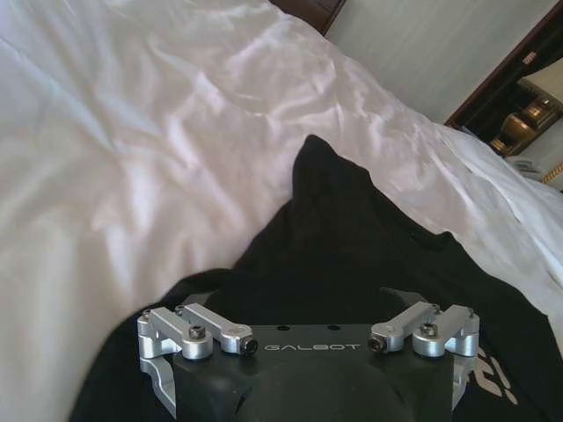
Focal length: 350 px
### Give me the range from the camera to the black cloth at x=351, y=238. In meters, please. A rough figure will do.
That's 0.34m.

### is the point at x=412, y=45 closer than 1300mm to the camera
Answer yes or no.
No.

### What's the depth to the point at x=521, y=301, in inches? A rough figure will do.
19in or so.

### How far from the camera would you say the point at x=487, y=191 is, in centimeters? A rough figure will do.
Looks like 95cm.

